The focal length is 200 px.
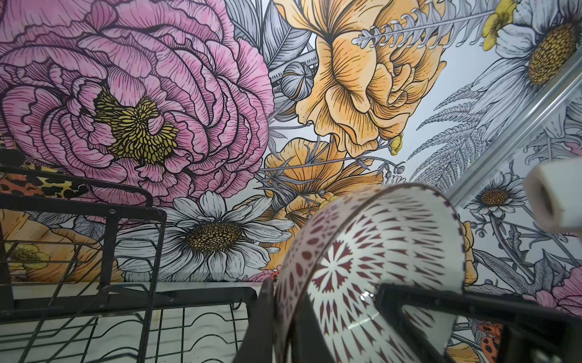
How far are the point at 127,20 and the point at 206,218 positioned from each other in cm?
28.4

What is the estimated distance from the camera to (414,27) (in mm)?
308

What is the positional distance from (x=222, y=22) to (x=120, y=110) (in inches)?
6.46

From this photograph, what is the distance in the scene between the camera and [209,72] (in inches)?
10.46

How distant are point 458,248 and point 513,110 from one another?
0.58m

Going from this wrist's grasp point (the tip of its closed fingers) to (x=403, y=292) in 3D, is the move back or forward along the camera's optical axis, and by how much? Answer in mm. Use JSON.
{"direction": "forward", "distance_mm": 32}

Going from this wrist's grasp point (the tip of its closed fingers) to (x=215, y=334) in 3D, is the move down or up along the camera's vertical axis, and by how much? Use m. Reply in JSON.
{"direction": "down", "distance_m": 0.223}

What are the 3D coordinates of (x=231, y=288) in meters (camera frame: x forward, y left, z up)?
(0.412, 0.106, -0.215)

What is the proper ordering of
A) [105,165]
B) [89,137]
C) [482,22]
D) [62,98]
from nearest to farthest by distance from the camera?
[62,98] → [89,137] → [105,165] → [482,22]

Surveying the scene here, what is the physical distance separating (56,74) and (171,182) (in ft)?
0.56

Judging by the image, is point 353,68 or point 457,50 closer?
point 353,68

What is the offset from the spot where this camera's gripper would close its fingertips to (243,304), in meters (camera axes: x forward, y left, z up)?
(0.344, 0.084, -0.210)

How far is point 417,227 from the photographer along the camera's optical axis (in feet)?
0.38

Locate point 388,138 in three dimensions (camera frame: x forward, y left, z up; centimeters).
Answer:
(40.6, -20.8, 6.8)

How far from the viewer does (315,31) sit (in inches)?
10.82

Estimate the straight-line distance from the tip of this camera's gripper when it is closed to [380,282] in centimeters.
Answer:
7.9

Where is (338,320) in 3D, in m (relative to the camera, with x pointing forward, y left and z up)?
(0.128, -0.035, -0.086)

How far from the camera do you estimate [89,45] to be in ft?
0.73

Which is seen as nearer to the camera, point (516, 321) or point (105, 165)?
point (516, 321)

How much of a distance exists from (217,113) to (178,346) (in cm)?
35.9

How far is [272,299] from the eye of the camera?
80 mm

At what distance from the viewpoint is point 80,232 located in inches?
13.02

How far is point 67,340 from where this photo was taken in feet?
0.95

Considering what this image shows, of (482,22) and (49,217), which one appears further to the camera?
(482,22)

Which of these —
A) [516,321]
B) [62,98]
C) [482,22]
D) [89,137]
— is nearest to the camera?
[516,321]

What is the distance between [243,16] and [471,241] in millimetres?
684

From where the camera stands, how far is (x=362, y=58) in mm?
311
